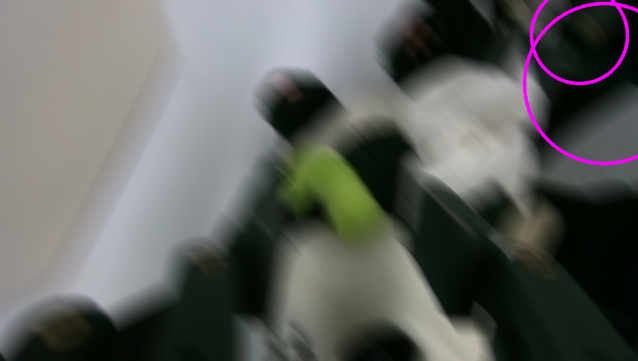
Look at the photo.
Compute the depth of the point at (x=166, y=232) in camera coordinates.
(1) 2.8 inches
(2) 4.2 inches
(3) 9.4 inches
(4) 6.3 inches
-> (3) 9.4 inches
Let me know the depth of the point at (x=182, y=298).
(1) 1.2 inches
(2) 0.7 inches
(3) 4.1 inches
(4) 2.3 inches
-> (4) 2.3 inches
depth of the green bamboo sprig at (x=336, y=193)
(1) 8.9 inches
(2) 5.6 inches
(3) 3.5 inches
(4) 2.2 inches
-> (2) 5.6 inches
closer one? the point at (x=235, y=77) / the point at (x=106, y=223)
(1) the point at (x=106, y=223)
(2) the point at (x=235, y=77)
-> (1) the point at (x=106, y=223)
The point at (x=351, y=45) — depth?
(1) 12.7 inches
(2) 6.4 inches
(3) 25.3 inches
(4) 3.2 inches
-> (1) 12.7 inches
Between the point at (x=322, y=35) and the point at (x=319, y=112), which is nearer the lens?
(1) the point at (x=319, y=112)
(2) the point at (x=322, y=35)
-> (1) the point at (x=319, y=112)
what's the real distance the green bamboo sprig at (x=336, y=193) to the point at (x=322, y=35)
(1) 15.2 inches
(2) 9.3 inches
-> (2) 9.3 inches
